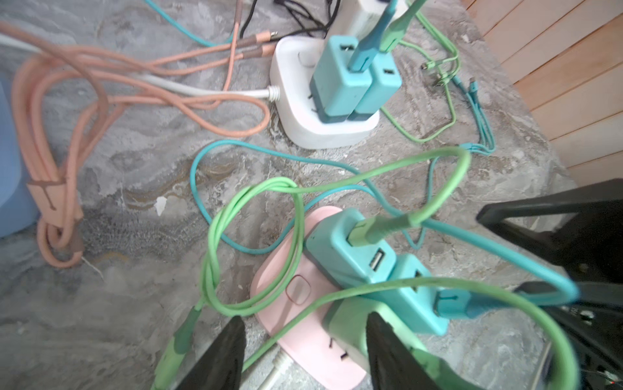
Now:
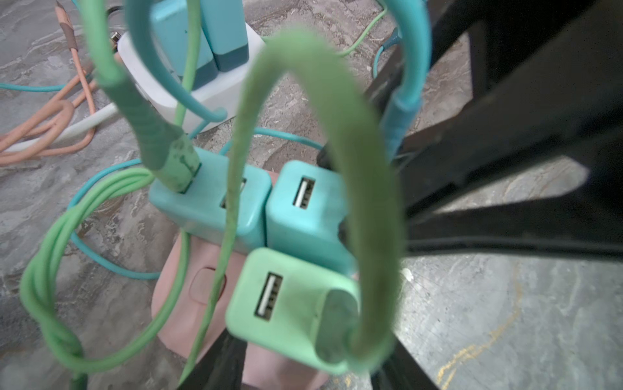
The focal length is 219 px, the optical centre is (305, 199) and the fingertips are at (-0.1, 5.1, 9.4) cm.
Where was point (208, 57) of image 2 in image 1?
[349, 111]
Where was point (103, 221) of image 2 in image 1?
[212, 181]
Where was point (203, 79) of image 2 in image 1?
[335, 120]
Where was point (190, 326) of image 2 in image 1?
[279, 312]
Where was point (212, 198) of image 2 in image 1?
[366, 257]
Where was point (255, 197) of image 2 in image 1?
[387, 268]
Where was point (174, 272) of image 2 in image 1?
[282, 263]
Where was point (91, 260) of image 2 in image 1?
[197, 210]
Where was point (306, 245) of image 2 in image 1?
[407, 313]
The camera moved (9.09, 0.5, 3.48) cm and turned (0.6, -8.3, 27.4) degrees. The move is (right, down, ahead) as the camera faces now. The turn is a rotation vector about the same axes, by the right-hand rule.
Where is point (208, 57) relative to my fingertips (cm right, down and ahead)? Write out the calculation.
Match in image 1: (349, 111)
Lens distortion: small
Corrected for the turn = (349, 111) rotated by (-0.6, 8.3, -27.4) degrees = (335, 93)
Shift in x = 335 − 208 = 127 px
Pixels from centre = 335 − 305 = 30 px
Depth = (focal length × move right − pixels from centre × move ahead) / shift = (219 × 9.09 − 30 × 3.48) / 127 = (1990.71 − 104.4) / 127 = 1886.31 / 127 = 14.9 cm
Right of the camera ≈ -6.7 cm
Down from the camera ≈ -9.0 cm
From the fingertips = (right, down, depth) − fingertips = (-6.7, -9.0, 14.9) − (-0.1, 5.1, 9.4) = (-6.6, -14.1, 5.5) cm
Is that point where the fingertips would close? no
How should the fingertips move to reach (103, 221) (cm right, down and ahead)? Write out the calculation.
Match in image 1: (212, 181)
Lens distortion: small
Corrected for the turn = (212, 181) rotated by (-0.6, 8.3, -27.4) degrees = (249, 219)
Shift in x = 249 − 103 = 146 px
Pixels from centre = 249 − 305 = -56 px
Depth = (focal length × move right − pixels from centre × move ahead) / shift = (219 × 9.09 − (-56) × 3.48) / 146 = (1990.71 − (-194.88)) / 146 = 2185.59 / 146 = 15.0 cm
Right of the camera ≈ -14.0 cm
Down from the camera ≈ 1.4 cm
From the fingertips = (right, down, depth) − fingertips = (-14.0, 1.4, 15.0) − (-0.1, 5.1, 9.4) = (-13.9, -3.7, 5.6) cm
Is that point where the fingertips would close? no
